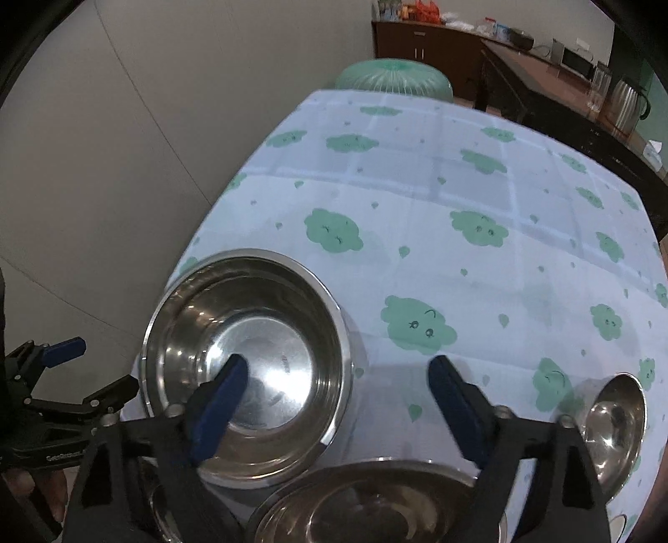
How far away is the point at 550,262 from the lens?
21.0 centimetres

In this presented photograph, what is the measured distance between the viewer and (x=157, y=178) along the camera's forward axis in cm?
42.2

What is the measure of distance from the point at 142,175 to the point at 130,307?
0.936ft

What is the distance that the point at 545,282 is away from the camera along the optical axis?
0.664ft

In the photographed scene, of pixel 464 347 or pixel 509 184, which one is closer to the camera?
pixel 464 347

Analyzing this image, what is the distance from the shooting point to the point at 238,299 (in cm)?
21.6

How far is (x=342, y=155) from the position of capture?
0.310 meters

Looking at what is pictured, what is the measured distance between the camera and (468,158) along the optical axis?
28.5cm

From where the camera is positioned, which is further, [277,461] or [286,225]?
[286,225]

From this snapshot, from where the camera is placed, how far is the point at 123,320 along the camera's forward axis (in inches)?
16.31

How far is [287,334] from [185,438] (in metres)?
0.161

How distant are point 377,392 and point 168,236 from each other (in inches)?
22.31

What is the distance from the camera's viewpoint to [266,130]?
0.734 meters

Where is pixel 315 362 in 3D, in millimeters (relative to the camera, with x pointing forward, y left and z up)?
(208, 17, -62)

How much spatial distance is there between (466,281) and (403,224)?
0.282ft

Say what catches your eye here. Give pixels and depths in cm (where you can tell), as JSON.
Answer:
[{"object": "dark wooden table", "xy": [563, 83]}, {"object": "small steel bowl", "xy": [615, 422]}, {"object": "green stool", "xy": [395, 77], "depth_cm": 75.7}, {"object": "kettle", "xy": [628, 102]}, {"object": "sideboard", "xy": [421, 38]}]

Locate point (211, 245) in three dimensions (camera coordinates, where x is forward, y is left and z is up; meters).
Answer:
(0.277, 0.148, 0.050)

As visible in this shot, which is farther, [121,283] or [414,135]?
[121,283]
